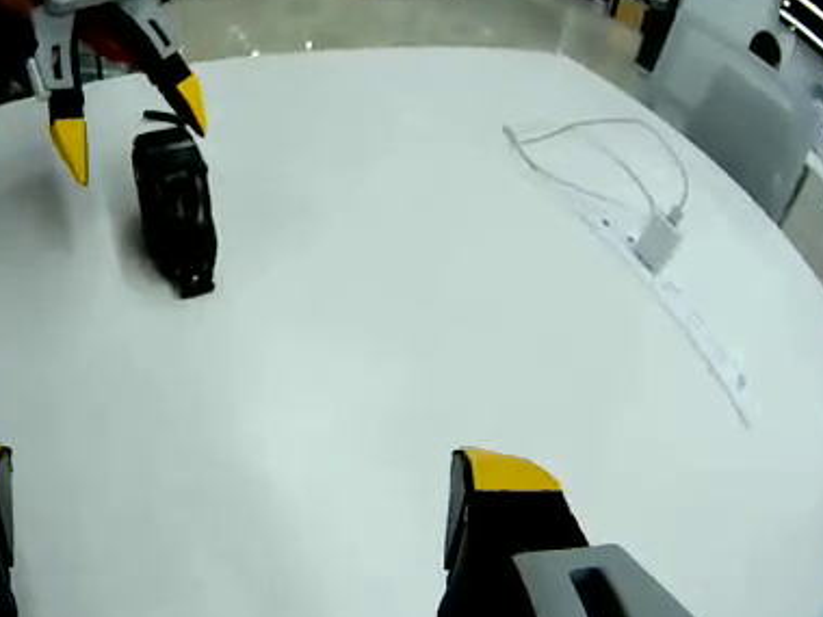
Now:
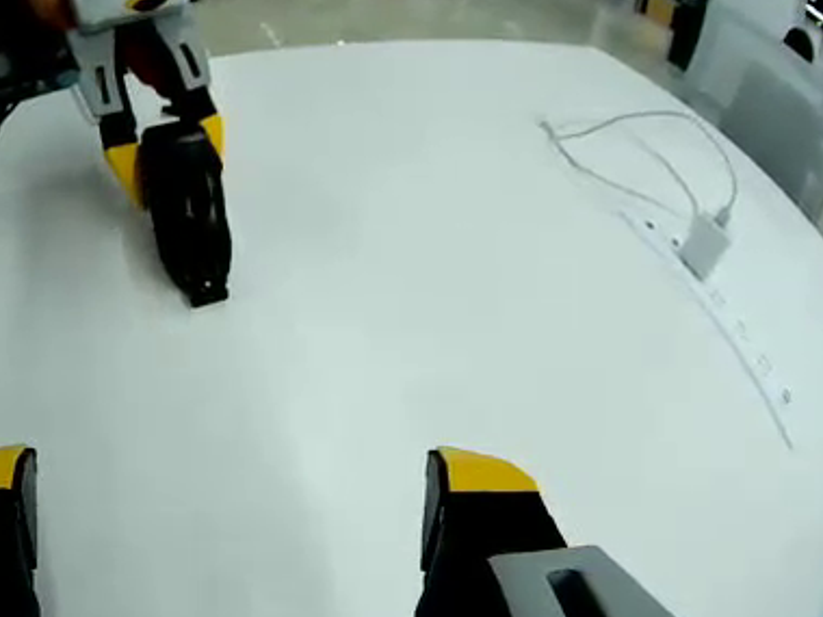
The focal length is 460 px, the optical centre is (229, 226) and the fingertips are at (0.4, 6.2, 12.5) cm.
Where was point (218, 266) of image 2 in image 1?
[205, 261]
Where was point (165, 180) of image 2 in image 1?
[156, 182]
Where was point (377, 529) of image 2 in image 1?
[354, 528]
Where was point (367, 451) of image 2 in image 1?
[344, 442]
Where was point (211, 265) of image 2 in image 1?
[198, 260]
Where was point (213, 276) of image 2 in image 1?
[200, 270]
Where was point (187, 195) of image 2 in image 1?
[178, 197]
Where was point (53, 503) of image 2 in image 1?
[39, 498]
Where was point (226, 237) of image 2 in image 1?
[212, 235]
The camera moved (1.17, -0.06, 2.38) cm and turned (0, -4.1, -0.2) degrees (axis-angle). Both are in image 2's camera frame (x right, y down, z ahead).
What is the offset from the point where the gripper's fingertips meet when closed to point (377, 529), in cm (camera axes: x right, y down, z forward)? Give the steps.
In image 1: (354, 528)
Lens distortion: too large to triangulate
Depth by eye ≈ 16.6 cm
Right of the camera ≈ 6.6 cm
Down from the camera ≈ 13.6 cm
From the fingertips = (right, down, depth) − fingertips = (6.6, 13.6, 16.6) − (0.4, 6.2, 12.5) = (6.2, 7.4, 4.1) cm
Would the fingertips close on that exact spot? no
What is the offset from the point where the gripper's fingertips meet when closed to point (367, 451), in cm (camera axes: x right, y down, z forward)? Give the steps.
In image 1: (344, 442)
Lens distortion: too large to triangulate
Depth by eye ≈ 19.6 cm
Right of the camera ≈ 6.6 cm
Down from the camera ≈ 10.8 cm
From the fingertips = (right, down, depth) − fingertips = (6.6, 10.8, 19.6) − (0.4, 6.2, 12.5) = (6.2, 4.6, 7.1) cm
Would the fingertips close on that exact spot? no
